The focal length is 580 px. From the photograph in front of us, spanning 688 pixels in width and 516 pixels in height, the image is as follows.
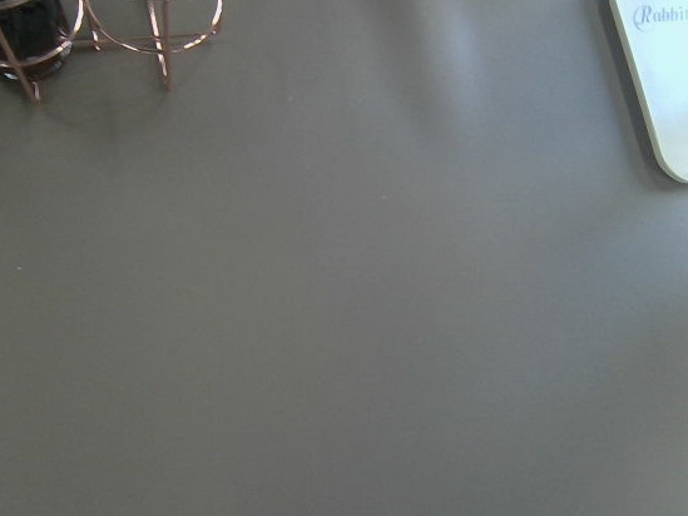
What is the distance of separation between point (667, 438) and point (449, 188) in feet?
0.934

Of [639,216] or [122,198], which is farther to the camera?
[639,216]

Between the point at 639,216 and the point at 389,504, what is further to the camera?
the point at 639,216

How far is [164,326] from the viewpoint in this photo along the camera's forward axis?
40.3cm

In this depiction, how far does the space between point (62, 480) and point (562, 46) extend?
54.2cm

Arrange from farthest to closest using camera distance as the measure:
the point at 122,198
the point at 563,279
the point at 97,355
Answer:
the point at 563,279 → the point at 122,198 → the point at 97,355

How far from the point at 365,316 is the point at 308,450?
4.17 inches

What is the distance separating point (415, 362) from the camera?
0.447m

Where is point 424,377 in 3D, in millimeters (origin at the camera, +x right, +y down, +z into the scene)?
(62, 92, 446)

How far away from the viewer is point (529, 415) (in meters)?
0.464

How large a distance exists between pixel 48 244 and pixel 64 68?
13.0 cm

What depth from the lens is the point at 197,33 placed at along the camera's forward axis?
0.453 metres

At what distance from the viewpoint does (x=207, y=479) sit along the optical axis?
39.1cm

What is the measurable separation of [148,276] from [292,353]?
115 mm

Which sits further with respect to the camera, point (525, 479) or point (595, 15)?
point (595, 15)

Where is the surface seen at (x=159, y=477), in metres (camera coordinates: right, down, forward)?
(-0.122, 0.145, 0.383)

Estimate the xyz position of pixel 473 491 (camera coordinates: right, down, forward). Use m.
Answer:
(0.098, 0.177, 0.439)

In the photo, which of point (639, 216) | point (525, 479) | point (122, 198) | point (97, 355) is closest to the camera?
point (97, 355)

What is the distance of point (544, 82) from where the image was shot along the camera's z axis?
21.00 inches

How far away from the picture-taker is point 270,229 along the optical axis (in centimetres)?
43.7

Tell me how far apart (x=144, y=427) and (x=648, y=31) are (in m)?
0.583

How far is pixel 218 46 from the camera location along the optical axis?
455 millimetres

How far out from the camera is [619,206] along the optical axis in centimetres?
52.9
